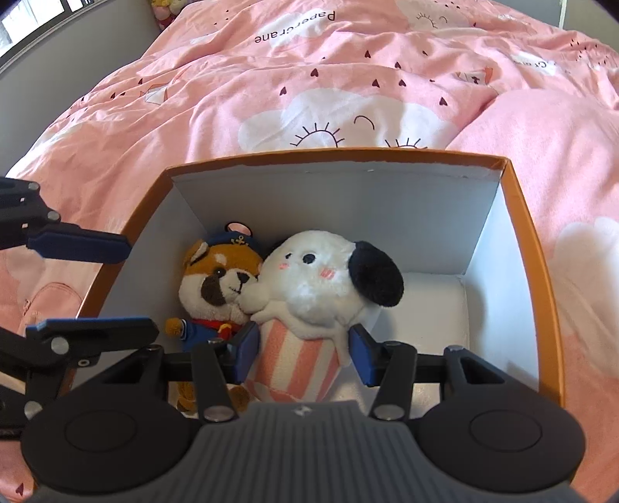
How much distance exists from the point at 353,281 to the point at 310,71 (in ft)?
0.958

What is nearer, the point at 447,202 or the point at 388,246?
the point at 447,202

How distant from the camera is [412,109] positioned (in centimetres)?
28.2

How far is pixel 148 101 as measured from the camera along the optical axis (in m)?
0.384

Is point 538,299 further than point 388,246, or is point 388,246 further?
point 388,246

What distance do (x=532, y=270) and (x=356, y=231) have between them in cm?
11.3

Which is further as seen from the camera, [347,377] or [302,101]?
[302,101]

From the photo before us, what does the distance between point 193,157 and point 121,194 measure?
95mm

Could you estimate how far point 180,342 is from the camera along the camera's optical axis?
7.34 inches

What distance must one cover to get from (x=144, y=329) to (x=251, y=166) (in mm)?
107

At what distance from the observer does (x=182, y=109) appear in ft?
1.123

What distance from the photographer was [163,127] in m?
0.316

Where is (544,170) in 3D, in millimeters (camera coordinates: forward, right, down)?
(167, 195, -75)

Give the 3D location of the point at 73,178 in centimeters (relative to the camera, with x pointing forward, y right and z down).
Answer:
(27.5, -29.8, -10.8)

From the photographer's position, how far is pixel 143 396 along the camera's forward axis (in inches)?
2.21

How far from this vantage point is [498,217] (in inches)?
5.39

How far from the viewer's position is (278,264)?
0.170m

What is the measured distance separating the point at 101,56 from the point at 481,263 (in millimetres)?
1923

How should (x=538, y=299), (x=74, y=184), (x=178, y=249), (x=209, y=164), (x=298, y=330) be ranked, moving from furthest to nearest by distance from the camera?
(x=74, y=184) > (x=178, y=249) > (x=209, y=164) > (x=298, y=330) > (x=538, y=299)

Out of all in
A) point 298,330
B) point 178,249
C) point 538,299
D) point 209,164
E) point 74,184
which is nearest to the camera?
point 538,299

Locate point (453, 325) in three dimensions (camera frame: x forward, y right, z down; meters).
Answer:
(0.184, 0.105, 0.045)

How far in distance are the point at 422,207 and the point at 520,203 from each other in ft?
0.196

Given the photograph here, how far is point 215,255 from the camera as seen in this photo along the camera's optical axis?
0.191m
